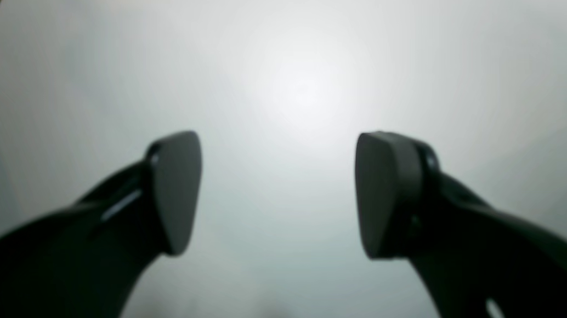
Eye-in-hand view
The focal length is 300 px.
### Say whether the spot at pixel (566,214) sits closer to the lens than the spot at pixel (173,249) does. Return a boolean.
False

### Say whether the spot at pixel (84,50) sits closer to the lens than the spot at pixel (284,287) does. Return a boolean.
False

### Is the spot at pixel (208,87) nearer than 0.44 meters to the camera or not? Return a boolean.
True

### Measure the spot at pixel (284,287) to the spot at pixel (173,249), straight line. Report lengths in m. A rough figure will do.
0.16 meters.

